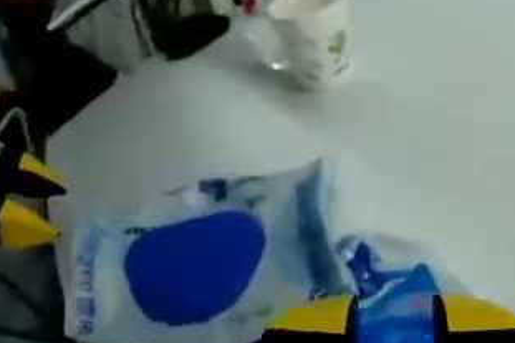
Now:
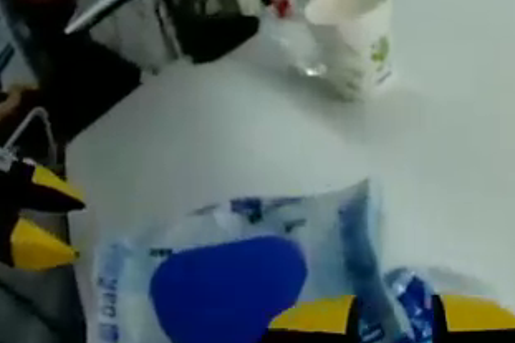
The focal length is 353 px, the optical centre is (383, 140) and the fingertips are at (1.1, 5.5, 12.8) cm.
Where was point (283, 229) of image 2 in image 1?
[246, 205]
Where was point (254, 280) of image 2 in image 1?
[217, 251]
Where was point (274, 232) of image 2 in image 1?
[236, 208]
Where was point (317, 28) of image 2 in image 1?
[279, 23]
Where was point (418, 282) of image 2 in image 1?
[364, 248]
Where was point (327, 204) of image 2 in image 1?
[285, 182]
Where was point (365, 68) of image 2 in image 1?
[323, 60]
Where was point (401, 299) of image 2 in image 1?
[350, 264]
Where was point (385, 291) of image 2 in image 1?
[333, 255]
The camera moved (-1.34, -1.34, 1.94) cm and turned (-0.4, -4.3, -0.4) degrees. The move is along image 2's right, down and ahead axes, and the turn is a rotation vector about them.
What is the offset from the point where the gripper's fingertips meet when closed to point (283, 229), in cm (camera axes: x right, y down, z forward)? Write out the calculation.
In image 1: (246, 205)
Lens distortion: small
Corrected for the turn = (246, 205) rotated by (0.4, 4.3, 0.4) degrees = (275, 200)
Parallax in y = 200 - 229 = -29 px
Pixels from centre = 200 - 140 = 60 px
Depth = (focal length · move down - pixels from centre · move ahead) / parallax = (353 · (-1.34) - 60 · 1.94) / (-29) = (-473.02 - 116.4) / (-29) = -589.42 / (-29) = 20.3 cm
Right of the camera ≈ -6.0 cm
Down from the camera ≈ 5.4 cm
From the fingertips = (right, down, depth) - fingertips = (-6.0, 5.4, 20.3) - (1.1, 5.5, 12.8) = (-7.1, -0.1, 7.5) cm
Is that point where the fingertips would close? no
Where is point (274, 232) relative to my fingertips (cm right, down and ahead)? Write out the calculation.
In image 1: (236, 208)
Lens distortion: large, but it mostly cancels out here
Corrected for the turn = (236, 208) rotated by (0.4, 4.3, 0.4) degrees = (266, 203)
Parallax in y = 203 - 232 = -29 px
Pixels from centre = 203 - 140 = 63 px
Depth = (focal length · move down - pixels from centre · move ahead) / parallax = (353 · (-1.34) - 63 · 1.94) / (-29) = (-473.02 - 122.22) / (-29) = -595.24 / (-29) = 20.5 cm
Right of the camera ≈ -6.7 cm
Down from the camera ≈ 5.7 cm
From the fingertips = (right, down, depth) - fingertips = (-6.7, 5.7, 20.5) - (1.1, 5.5, 12.8) = (-7.8, 0.2, 7.7) cm
Is that point where the fingertips would close? no
